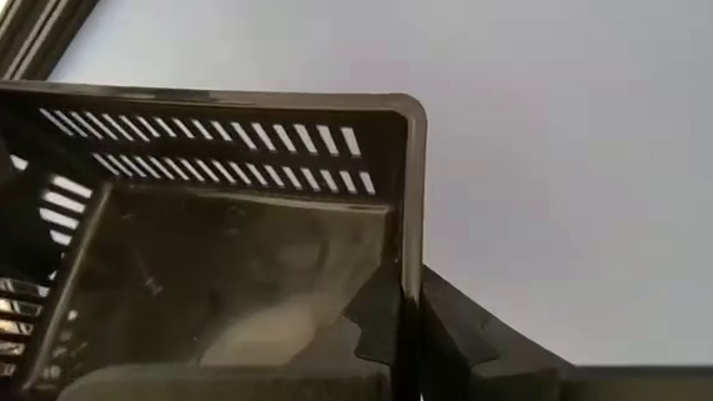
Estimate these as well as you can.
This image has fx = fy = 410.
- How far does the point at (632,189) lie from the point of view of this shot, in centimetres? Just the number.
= 17.0
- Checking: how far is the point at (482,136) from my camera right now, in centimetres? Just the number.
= 20.0
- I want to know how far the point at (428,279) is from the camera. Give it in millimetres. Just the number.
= 88
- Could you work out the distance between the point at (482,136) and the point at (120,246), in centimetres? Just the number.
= 17.4
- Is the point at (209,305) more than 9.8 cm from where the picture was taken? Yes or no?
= Yes.
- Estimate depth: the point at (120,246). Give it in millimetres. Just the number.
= 178
